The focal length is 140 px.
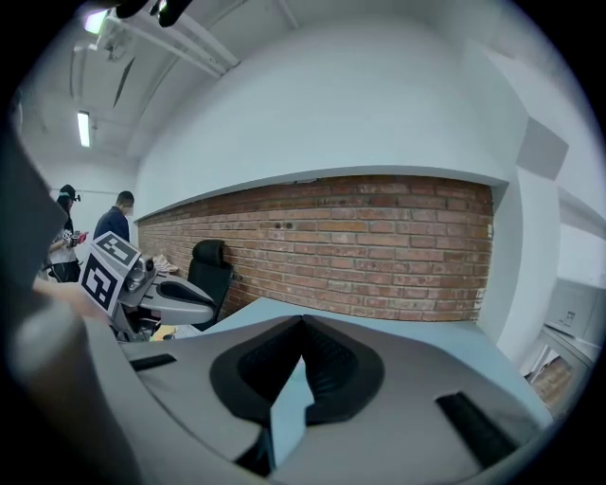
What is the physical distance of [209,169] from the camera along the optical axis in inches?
31.02

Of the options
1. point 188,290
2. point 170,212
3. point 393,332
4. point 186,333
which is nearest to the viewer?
point 188,290

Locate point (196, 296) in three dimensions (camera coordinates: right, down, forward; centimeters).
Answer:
(-16.2, 8.4, 18.0)

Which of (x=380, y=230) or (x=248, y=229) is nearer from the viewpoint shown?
(x=380, y=230)

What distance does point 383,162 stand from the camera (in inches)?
17.11

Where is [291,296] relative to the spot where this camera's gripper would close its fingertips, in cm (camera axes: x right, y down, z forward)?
(-6.0, 24.8, 65.2)

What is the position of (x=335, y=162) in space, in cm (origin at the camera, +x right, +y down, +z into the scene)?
(12.4, -30.3, 49.9)

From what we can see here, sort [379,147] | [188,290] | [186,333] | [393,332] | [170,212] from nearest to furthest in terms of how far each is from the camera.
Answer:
[188,290] → [379,147] → [393,332] → [186,333] → [170,212]

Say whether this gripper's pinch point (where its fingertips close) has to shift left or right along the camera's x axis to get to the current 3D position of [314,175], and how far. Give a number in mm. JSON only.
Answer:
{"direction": "right", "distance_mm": 58}

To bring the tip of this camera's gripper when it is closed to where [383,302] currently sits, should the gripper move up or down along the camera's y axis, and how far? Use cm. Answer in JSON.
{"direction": "down", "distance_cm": 22.9}

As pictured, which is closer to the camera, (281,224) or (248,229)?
(281,224)

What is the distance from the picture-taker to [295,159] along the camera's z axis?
55.9 centimetres

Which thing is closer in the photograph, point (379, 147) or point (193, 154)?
point (379, 147)

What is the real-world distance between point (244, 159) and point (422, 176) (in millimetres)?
859

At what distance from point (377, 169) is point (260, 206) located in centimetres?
62.6

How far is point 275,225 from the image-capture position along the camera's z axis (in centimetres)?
77.3

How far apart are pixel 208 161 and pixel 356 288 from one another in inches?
46.62

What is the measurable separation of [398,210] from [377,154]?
25.1 cm

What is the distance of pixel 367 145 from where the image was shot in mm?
446

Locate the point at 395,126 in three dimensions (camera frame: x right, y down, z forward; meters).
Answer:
(0.347, -0.435, 0.395)

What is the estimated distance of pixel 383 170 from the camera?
1.547 feet

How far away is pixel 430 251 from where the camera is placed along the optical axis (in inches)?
19.41

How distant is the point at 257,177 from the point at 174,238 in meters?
1.459

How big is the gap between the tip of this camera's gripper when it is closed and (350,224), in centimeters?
57.9

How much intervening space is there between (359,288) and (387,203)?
0.404 metres

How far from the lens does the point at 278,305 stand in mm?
744

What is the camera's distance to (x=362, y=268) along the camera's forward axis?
615 mm
